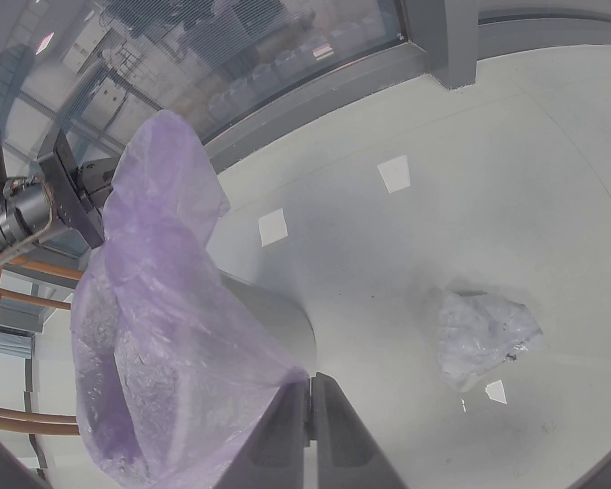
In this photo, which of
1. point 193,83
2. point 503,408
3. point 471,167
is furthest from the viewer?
point 193,83

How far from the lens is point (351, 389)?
0.28 metres

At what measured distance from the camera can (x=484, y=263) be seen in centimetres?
25.5

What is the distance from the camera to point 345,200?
0.38 metres

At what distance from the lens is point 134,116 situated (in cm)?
46.1

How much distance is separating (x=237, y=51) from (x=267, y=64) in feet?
0.24

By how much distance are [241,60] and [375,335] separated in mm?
592

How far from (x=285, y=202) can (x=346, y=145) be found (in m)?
0.15

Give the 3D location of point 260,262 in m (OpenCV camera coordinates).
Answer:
(-0.080, 0.031, 0.404)

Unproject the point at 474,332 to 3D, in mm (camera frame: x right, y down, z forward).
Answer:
(177, 90, 198)

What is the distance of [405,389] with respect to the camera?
24.5cm

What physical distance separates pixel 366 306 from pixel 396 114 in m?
0.35

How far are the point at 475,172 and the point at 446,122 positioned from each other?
0.380 ft

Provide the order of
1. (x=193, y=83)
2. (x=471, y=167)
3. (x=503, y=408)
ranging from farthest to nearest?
(x=193, y=83)
(x=471, y=167)
(x=503, y=408)

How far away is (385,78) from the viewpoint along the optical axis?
0.41 m

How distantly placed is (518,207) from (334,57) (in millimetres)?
476

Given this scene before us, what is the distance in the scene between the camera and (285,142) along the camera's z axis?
1.594 ft

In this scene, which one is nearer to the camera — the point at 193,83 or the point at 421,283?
the point at 421,283

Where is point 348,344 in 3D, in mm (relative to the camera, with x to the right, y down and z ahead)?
(60, 138, 300)

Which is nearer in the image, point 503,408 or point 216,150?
point 503,408

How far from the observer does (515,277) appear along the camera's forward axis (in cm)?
23.1

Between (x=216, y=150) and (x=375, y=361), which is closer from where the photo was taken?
(x=375, y=361)

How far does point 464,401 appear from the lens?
0.20 meters
